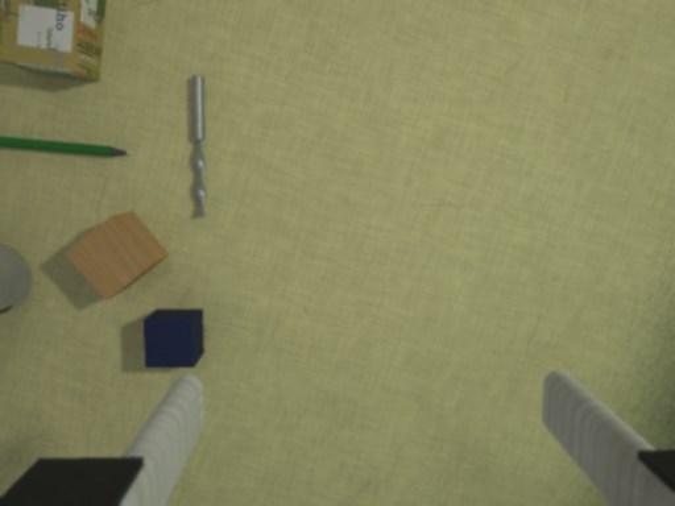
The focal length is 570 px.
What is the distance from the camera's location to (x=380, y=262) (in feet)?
1.370

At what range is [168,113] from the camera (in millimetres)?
400

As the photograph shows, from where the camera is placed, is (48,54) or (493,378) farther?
(493,378)

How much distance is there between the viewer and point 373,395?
0.433 m

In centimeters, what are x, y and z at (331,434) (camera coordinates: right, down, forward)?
(-0.5, 13.9, 43.7)

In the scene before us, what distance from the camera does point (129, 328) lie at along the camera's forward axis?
0.423m

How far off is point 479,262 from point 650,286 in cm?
12.9

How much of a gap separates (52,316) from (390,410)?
26.2cm

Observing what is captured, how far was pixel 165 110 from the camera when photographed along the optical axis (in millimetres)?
400

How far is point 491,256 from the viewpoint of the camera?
1.369 feet

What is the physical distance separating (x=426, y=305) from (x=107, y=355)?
24.0 cm

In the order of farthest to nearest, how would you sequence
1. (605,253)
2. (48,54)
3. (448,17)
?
1. (605,253)
2. (448,17)
3. (48,54)

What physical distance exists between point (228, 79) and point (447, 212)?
0.181 m

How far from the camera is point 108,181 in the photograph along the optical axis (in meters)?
0.407

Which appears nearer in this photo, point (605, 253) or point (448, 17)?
point (448, 17)

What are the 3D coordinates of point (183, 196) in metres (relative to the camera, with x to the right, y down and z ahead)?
(-0.110, -0.040, 0.409)

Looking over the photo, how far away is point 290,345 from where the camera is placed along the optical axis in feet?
1.399
